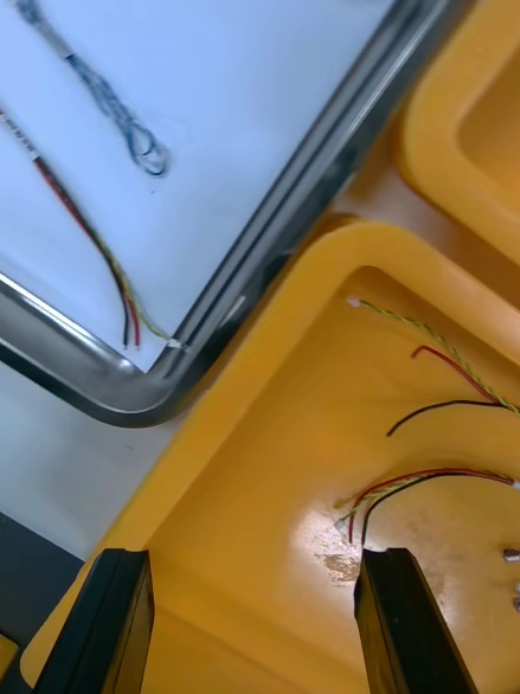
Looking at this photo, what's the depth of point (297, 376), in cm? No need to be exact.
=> 24
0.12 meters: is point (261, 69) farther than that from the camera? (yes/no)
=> yes
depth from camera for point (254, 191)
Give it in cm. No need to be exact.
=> 21
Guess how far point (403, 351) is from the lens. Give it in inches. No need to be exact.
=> 9
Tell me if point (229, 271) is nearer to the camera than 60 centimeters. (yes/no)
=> yes
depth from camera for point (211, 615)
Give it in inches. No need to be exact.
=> 12
